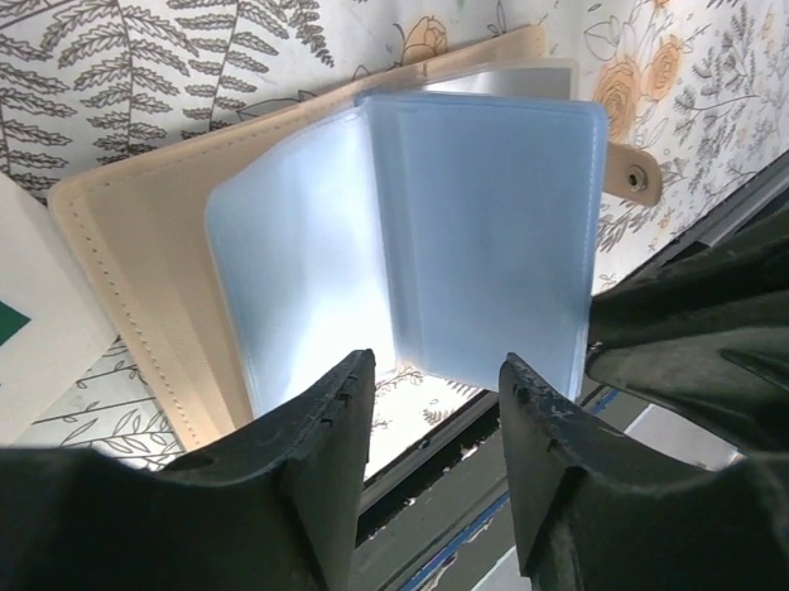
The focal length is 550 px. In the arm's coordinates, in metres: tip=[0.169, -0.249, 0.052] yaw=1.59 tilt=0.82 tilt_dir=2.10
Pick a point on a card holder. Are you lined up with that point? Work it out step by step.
Card holder: pixel (400, 230)
Going straight down, the gripper lands at: (360, 314)
Gap right in the picture ≈ 0.012 m
Gap up in the picture ≈ 0.028 m
Picture right, in the arm's axes = (cos(yaw), sin(yaw)) = (cos(1.59), sin(1.59)) = (-0.019, 1.000)
Picture up, in the arm's axes = (-sin(yaw), cos(yaw)) = (-1.000, -0.019)
Move = gap right × picture right + gap up × picture up = 0.012 × (-0.019, 1.000) + 0.028 × (-1.000, -0.019) = (-0.028, 0.011) m
New position = tip + move = (0.169, -0.249) + (-0.028, 0.011) = (0.141, -0.238) m
Distance to move = √((-0.028)² + 0.011²) = 0.030 m
Lined up (within 0.02 m)? 0.030 ≥ 0.02, so no
